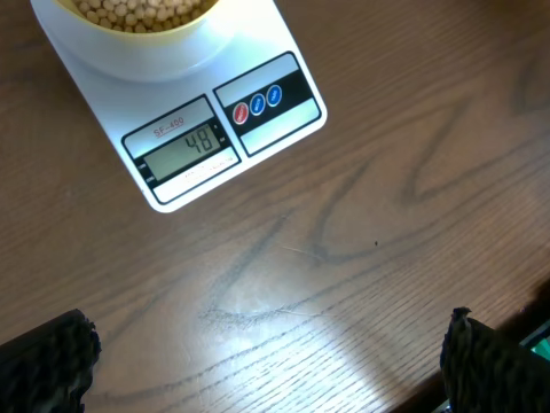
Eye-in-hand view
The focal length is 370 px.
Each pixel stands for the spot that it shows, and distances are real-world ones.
d(the spot at pixel (537, 124), the spot at pixel (291, 216)) ... 0.254 metres
larger camera distance the spot at pixel (234, 332) or the spot at pixel (537, 124) ... The spot at pixel (537, 124)
deeper of the spot at pixel (128, 388) and the spot at pixel (468, 75) ... The spot at pixel (468, 75)
the spot at pixel (437, 32)–the spot at pixel (468, 75) distance ... 0.047 metres
